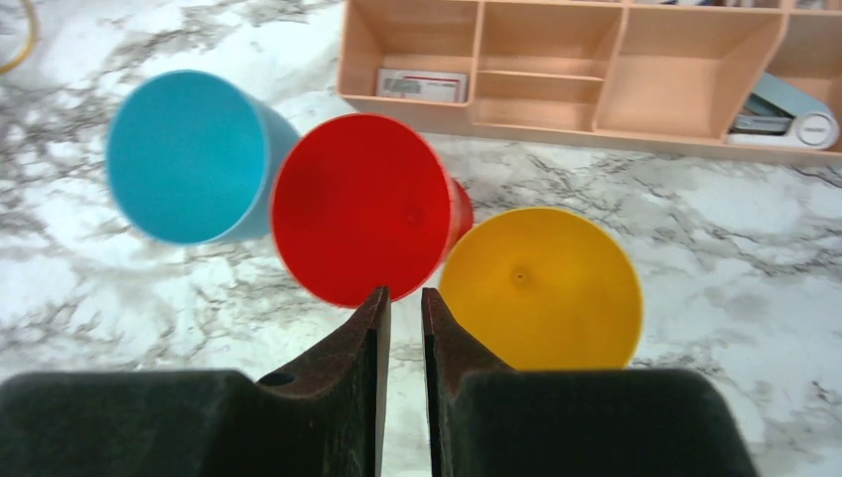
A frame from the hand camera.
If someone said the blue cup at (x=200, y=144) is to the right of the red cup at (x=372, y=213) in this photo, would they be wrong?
yes
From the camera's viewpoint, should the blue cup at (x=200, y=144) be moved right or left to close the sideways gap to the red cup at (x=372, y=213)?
right
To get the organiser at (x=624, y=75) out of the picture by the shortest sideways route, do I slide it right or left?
right
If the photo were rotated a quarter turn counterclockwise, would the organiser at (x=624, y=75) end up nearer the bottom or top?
top
